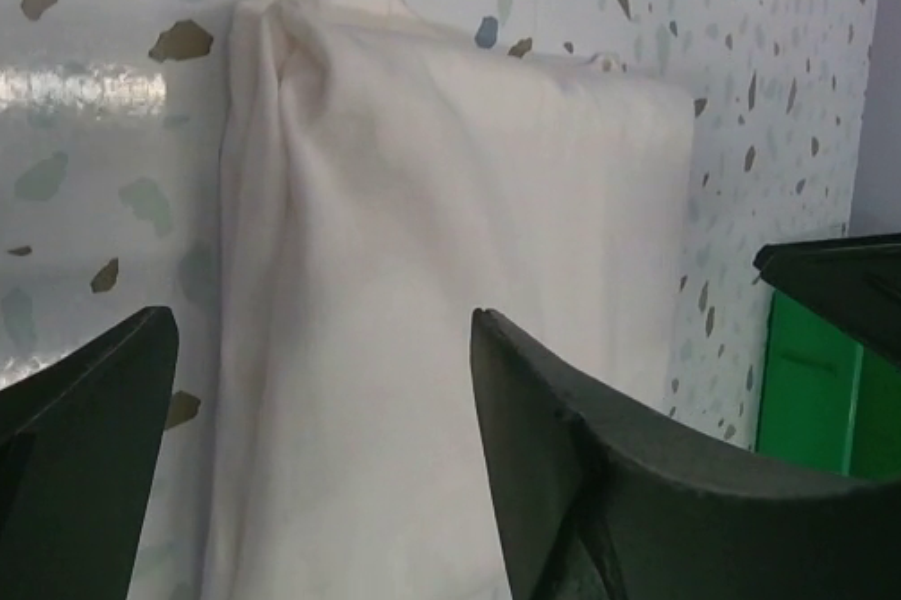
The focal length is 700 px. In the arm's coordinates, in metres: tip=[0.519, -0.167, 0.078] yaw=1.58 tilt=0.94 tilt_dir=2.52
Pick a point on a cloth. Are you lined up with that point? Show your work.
Cloth: pixel (416, 180)
Spot straight below the gripper: (176, 264)
Error right in the picture ≈ 0.058 m
Error up in the picture ≈ 0.024 m
Picture right, in the arm's axes = (cos(yaw), sin(yaw)) = (cos(1.58), sin(1.58)) = (-0.009, 1.000)
Picture up, in the arm's axes = (-sin(yaw), cos(yaw)) = (-1.000, -0.009)
Move = error right · picture right + error up · picture up = 0.058 · (-0.009, 1.000) + 0.024 · (-1.000, -0.009) = (-0.025, 0.058) m
New position = tip + move = (0.519, -0.167) + (-0.025, 0.058) = (0.494, -0.109) m
Length of the move = √((-0.025)² + 0.058²) = 0.063 m
Lined up (within 0.02 m)? 0.063 ≥ 0.02, so no
